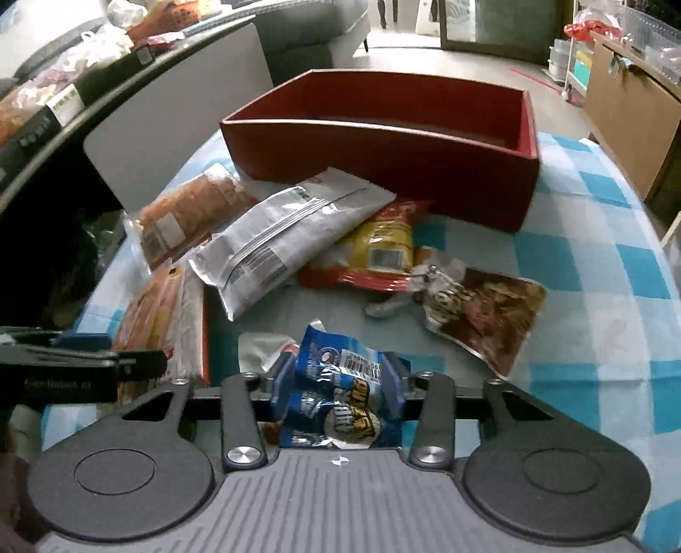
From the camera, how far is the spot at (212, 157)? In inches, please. 14in
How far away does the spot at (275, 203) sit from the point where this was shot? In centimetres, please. 22cm
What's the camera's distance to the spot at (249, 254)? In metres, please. 0.20m
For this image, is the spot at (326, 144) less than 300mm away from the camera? Yes
